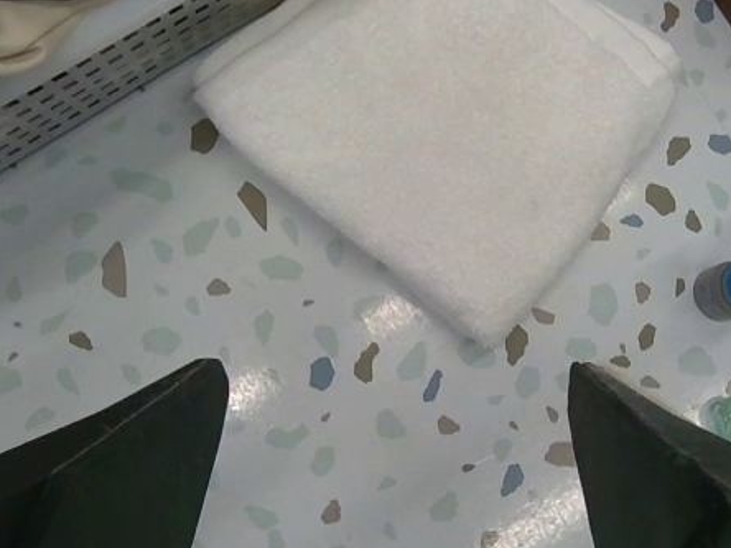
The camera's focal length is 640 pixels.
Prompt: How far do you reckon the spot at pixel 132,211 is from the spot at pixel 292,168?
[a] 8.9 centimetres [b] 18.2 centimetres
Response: a

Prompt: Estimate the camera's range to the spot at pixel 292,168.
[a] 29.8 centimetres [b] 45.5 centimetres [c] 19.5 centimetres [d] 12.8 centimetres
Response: a

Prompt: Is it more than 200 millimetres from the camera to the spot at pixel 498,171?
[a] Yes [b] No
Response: a

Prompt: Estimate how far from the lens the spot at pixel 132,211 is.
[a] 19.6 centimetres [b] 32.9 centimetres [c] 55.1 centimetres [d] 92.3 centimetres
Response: b

